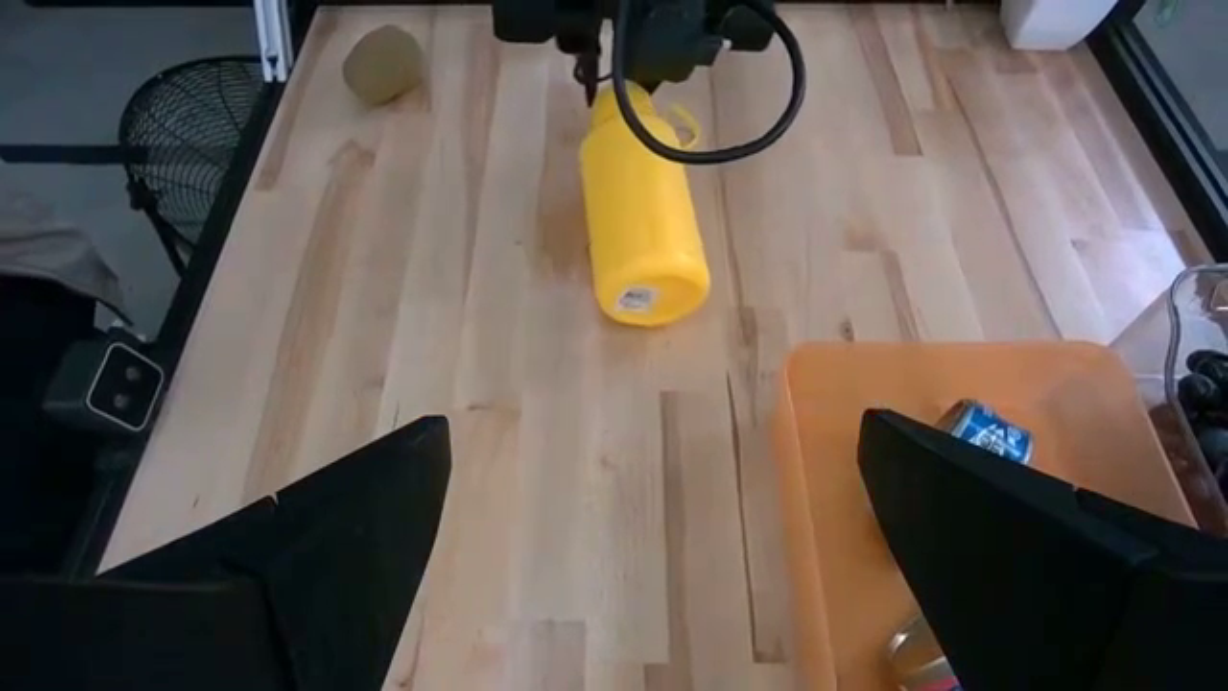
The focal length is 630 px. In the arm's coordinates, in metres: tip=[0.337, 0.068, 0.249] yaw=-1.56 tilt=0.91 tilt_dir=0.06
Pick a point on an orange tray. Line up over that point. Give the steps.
Orange tray: pixel (1056, 384)
Spot straight below the gripper: (660, 627)
Gap right in the picture: about 0.238 m
Gap up in the picture: about 0.127 m
Picture right, in the arm's axes = (cos(yaw), sin(yaw)) = (cos(-1.56), sin(-1.56)) = (0.011, -1.000)
Picture up, in the arm's axes = (-sin(yaw), cos(yaw)) = (1.000, 0.011)
Move = gap right * picture right + gap up * picture up = 0.238 * (0.011, -1.000) + 0.127 * (1.000, 0.011) = (0.130, -0.237) m
New position = tip + move = (0.337, 0.068) + (0.130, -0.237) = (0.467, -0.169) m
Distance to move = sqrt(0.130^2 + (-0.237)^2) = 0.270 m
Already lined up (within 0.02 m)? 0.270 >= 0.02, so no
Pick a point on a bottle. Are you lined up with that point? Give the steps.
Bottle: pixel (645, 246)
Spot straight below the gripper: (660, 627)
Gap right in the picture: about -0.002 m
Gap up in the picture: about 0.197 m
Picture right, in the arm's axes = (cos(yaw), sin(yaw)) = (cos(-1.56), sin(-1.56)) = (0.011, -1.000)
Picture up, in the arm's axes = (-sin(yaw), cos(yaw)) = (1.000, 0.011)
Move = gap right * picture right + gap up * picture up = -0.002 * (0.011, -1.000) + 0.197 * (1.000, 0.011) = (0.197, 0.004) m
New position = tip + move = (0.337, 0.068) + (0.197, 0.004) = (0.534, 0.072) m
Distance to move = sqrt(0.197^2 + 0.004^2) = 0.197 m
Lined up (within 0.02 m)? 0.197 >= 0.02, so no
